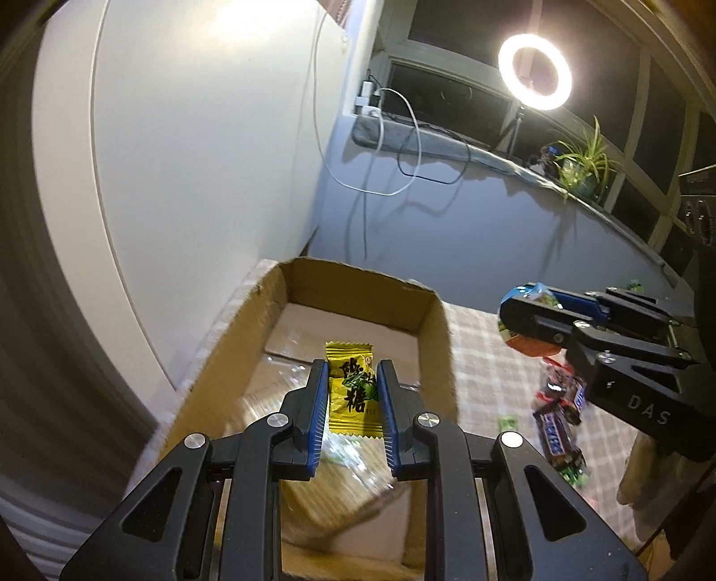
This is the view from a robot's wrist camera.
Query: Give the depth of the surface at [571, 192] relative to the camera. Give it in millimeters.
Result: 571
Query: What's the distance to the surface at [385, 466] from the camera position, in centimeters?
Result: 15.8
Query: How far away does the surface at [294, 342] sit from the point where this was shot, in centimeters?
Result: 26.7
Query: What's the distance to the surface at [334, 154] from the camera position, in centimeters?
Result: 64.2
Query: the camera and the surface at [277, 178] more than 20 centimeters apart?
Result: Yes.
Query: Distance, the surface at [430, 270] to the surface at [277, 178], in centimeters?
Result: 56.7
